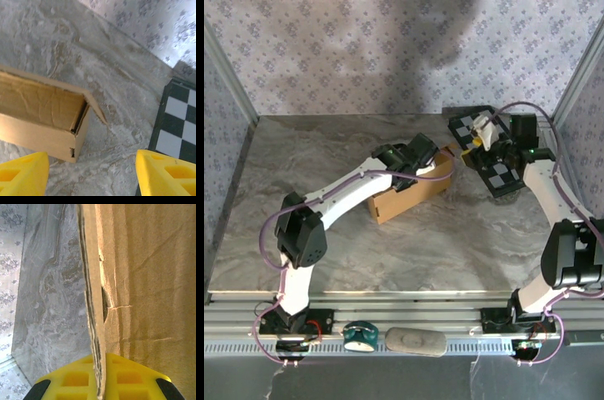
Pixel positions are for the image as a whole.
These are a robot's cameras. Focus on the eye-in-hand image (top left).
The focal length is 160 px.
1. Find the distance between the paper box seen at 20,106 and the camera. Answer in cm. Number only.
16.1
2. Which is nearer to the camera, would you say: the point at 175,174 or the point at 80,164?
point at 175,174
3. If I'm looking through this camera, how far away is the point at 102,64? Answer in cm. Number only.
41.1
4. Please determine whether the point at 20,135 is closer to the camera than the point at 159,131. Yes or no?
Yes.
